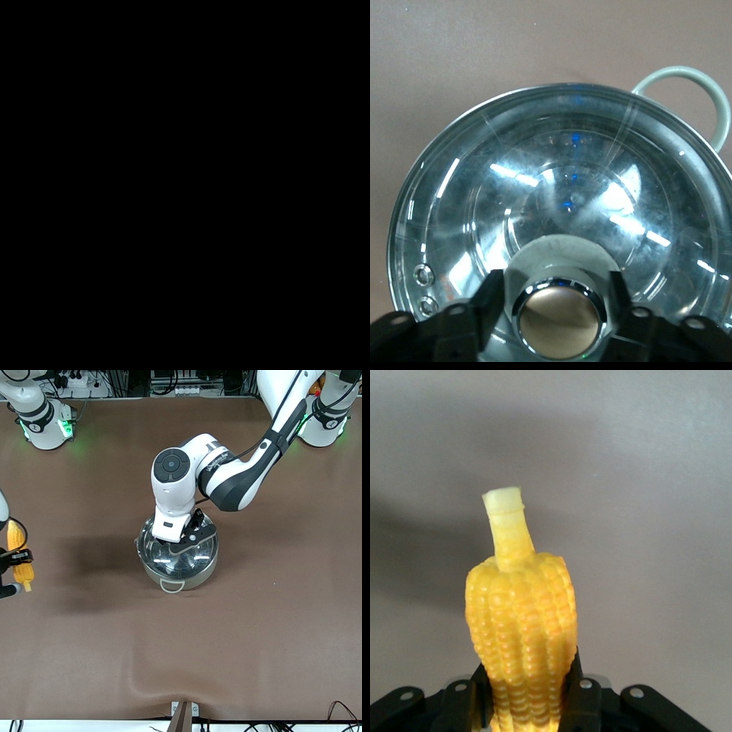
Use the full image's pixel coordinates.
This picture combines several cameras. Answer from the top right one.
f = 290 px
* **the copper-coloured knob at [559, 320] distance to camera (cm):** 13.6
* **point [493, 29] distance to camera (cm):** 30.8
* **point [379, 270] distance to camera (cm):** 35.3
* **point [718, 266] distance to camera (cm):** 18.5
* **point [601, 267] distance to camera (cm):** 15.7
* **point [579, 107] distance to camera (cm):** 18.3
